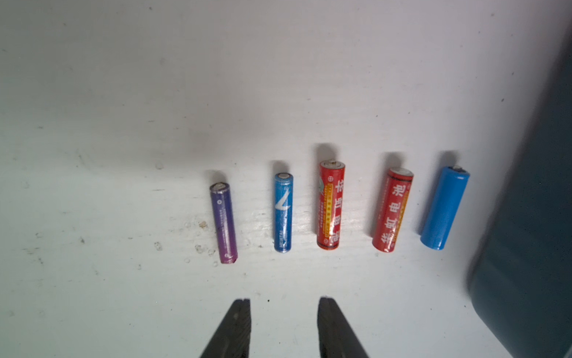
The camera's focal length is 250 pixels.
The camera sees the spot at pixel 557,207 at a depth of 12.9 centimetres.
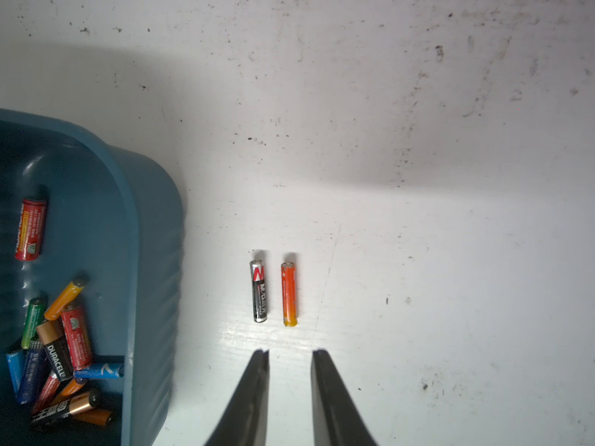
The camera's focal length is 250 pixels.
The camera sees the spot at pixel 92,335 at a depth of 20.2 centimetres.
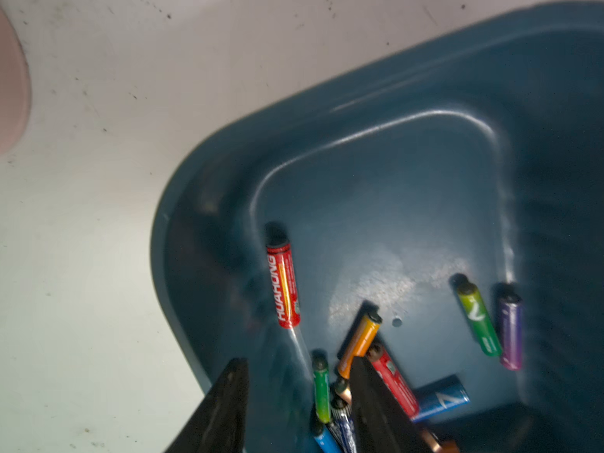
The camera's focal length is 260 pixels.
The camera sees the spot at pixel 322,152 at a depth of 13.1 centimetres.
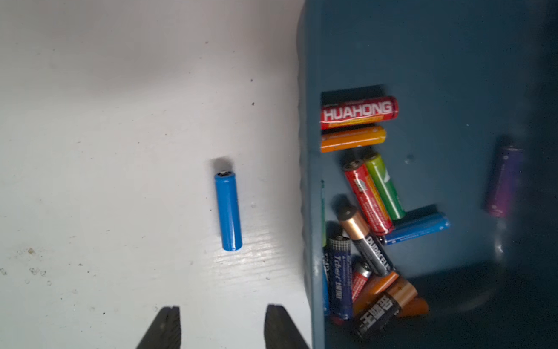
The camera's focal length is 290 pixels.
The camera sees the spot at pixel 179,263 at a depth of 19.7 centimetres.
